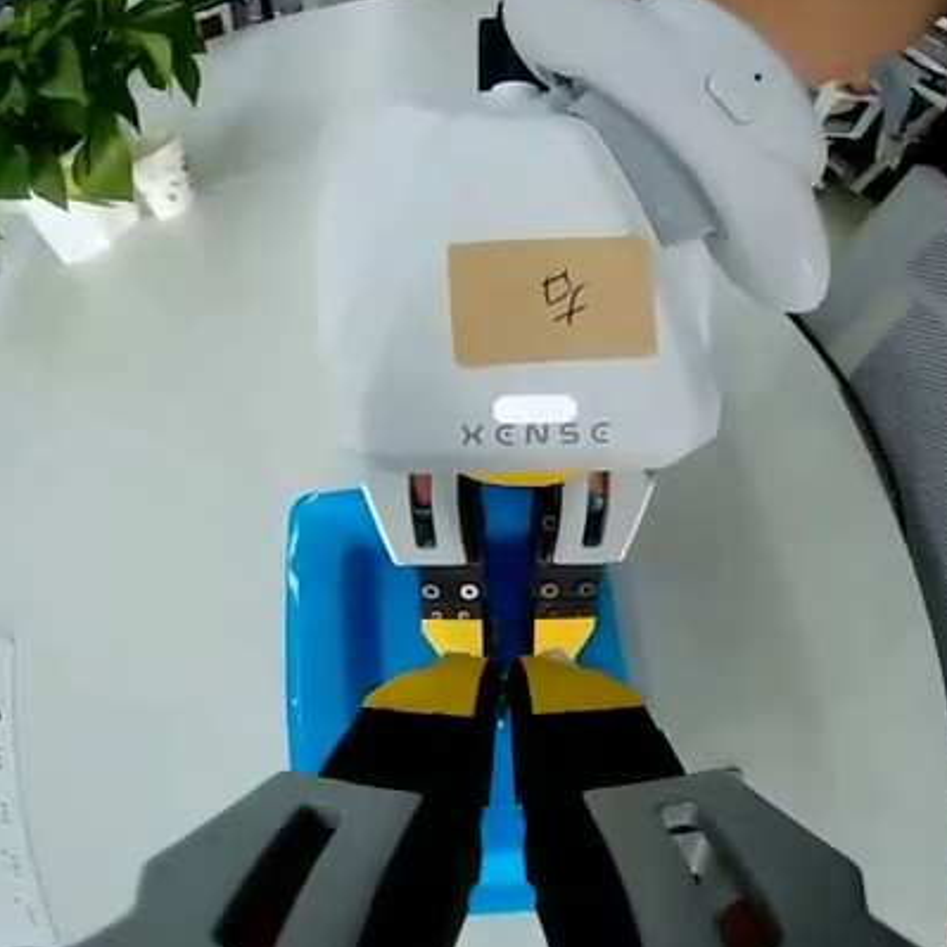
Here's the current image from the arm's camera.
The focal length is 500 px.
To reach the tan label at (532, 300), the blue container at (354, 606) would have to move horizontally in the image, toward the right.
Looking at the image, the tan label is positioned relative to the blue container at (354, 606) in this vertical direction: up.
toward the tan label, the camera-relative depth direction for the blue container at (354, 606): closer
